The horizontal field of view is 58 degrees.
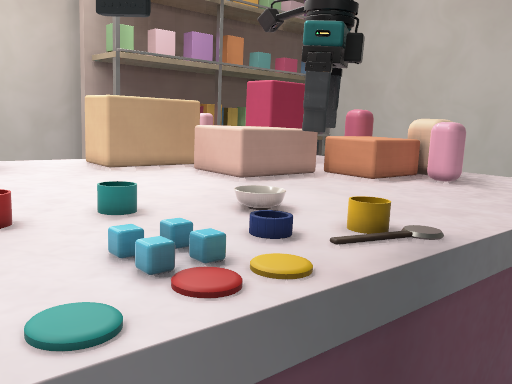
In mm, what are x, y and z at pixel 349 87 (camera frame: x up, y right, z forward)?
(919, 822, 4088)

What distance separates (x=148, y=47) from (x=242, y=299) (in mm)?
3008

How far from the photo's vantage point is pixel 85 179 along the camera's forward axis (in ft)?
3.814

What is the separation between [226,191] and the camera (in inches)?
41.96

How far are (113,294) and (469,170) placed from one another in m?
3.370

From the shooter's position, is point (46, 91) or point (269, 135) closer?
point (269, 135)

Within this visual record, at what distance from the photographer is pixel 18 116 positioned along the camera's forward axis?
306.5 centimetres

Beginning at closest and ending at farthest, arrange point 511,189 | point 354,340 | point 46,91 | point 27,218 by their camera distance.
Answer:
point 354,340
point 27,218
point 511,189
point 46,91

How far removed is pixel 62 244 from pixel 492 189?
1.143 meters

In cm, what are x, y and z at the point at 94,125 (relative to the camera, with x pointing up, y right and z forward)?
(21.0, -51.0, 146.9)

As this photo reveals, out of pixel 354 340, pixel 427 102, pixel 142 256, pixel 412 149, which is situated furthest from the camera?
pixel 427 102

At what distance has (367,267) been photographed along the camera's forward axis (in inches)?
21.61

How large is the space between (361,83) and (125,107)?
9.689 feet

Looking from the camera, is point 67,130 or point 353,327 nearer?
point 353,327

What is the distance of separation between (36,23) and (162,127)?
210.8 cm

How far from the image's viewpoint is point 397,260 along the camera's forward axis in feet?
1.910

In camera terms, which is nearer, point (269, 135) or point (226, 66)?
point (269, 135)

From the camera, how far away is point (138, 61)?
3.012 m

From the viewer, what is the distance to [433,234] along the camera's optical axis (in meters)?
0.694

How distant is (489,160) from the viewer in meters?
3.241

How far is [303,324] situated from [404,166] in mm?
1155

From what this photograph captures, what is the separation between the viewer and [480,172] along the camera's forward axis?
329.3 centimetres

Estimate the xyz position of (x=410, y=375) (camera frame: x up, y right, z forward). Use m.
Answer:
(-0.271, 0.228, 0.685)
